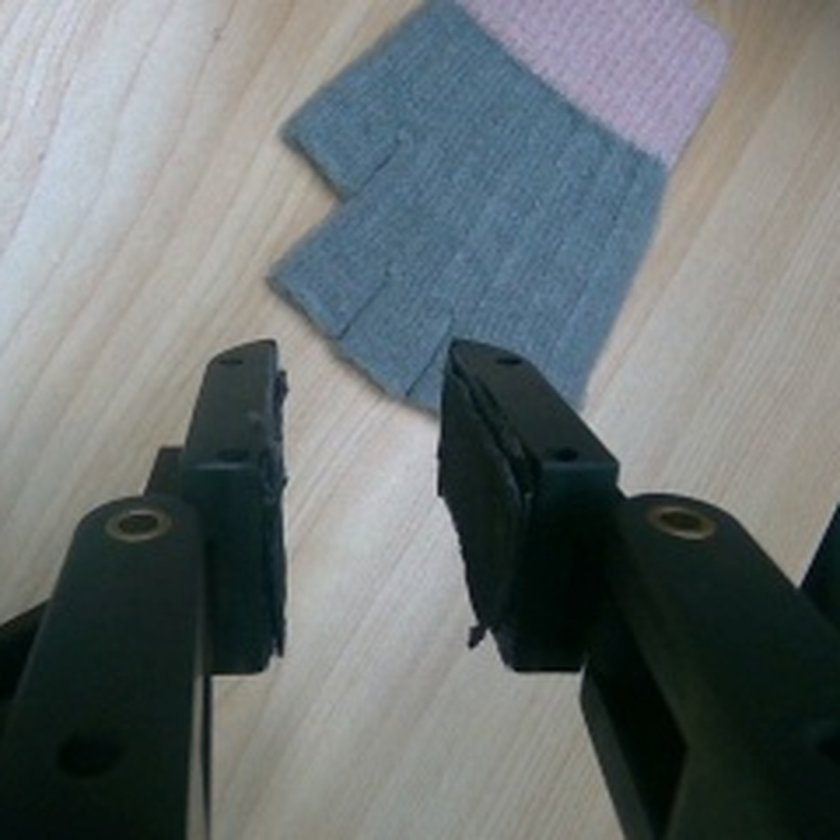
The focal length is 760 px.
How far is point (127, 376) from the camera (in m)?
0.20
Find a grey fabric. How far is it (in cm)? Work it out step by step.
Pixel: (484, 239)
Edges: (304, 108), (605, 338)
Apparent span = sqrt((605 - 304)^2 + (338 - 108)^2) = 379 px
True span: about 10.9 cm
Depth = focal length * true span / apparent span = 760 * 10.9 / 379 = 21.9 cm
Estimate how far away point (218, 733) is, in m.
0.19
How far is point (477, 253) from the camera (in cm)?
21.3
